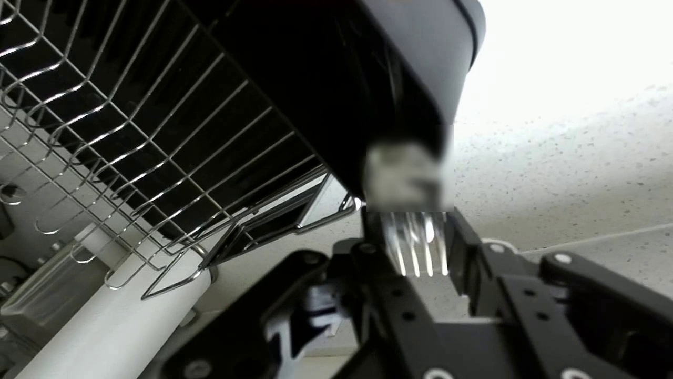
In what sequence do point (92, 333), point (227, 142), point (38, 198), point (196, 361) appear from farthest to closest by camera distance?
point (38, 198) → point (92, 333) → point (227, 142) → point (196, 361)

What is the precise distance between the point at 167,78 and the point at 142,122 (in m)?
0.075

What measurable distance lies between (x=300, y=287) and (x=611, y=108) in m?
0.300

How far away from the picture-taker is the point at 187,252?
62.6 cm

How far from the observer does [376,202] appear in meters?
0.154

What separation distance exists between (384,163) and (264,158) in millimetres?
209

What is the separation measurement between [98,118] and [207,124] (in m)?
0.138

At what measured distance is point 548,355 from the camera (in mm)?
73

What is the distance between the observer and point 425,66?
0.139 meters

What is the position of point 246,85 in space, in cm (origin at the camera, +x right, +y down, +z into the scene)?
(-7.1, -8.1, 29.4)

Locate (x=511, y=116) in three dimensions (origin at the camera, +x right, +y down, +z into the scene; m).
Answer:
(0.145, -0.063, 0.325)

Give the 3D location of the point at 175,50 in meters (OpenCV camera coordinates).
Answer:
(-0.127, -0.109, 0.299)

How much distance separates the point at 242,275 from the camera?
67.2cm

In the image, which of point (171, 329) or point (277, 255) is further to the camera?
point (171, 329)

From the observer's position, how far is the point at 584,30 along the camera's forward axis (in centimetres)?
26.9

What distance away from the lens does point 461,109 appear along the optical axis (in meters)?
0.337

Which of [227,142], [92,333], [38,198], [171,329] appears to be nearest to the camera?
[227,142]

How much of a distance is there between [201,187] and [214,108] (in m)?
0.110

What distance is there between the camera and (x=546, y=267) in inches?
4.69

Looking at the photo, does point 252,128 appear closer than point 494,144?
Yes

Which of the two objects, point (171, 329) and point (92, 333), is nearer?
point (92, 333)

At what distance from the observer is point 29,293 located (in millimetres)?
691

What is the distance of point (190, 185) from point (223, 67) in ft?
0.526
